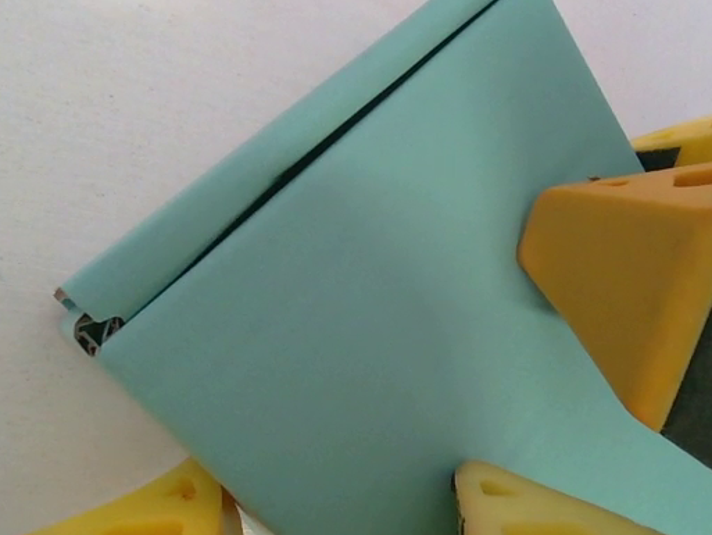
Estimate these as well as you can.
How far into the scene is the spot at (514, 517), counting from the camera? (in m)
around 0.070 metres
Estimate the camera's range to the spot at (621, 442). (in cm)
around 10.8 centimetres
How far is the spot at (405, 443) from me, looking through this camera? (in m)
around 0.084 metres
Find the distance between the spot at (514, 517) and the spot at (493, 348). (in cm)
around 3.0 centimetres
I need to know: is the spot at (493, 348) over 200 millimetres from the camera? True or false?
false
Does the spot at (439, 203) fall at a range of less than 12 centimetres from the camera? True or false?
true
